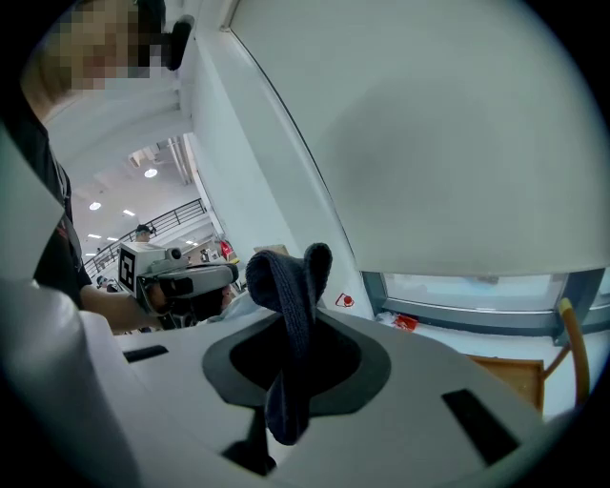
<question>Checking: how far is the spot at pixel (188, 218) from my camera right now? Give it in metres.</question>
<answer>Around 5.850 m</answer>
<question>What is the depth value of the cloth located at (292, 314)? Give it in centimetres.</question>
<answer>Around 8.5 cm</answer>
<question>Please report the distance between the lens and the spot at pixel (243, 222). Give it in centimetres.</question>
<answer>Around 98.9 cm</answer>
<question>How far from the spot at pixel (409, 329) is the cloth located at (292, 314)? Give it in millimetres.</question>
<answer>Around 798 mm</answer>
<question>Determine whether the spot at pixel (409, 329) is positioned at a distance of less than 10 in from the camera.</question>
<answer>No</answer>
